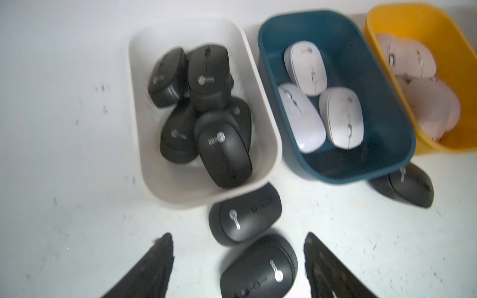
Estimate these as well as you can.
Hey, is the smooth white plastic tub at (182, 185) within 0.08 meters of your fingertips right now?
no
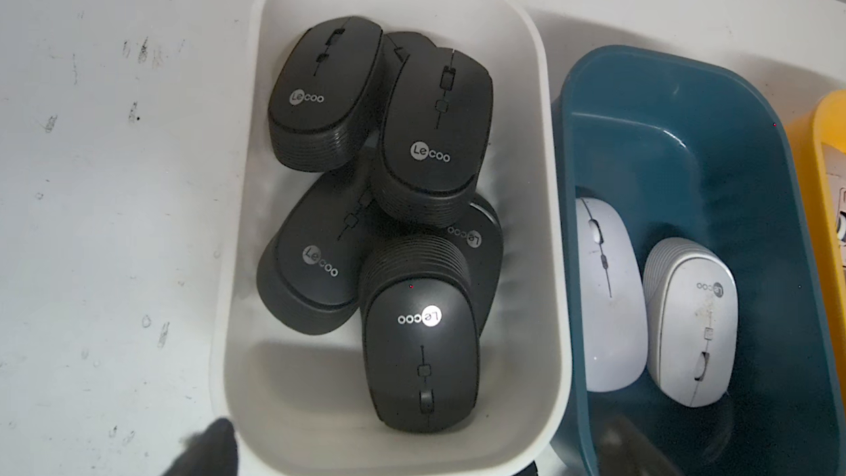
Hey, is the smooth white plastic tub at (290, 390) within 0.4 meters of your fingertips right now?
yes
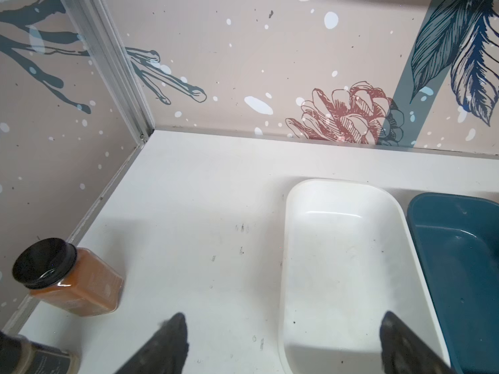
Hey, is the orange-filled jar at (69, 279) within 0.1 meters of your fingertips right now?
no
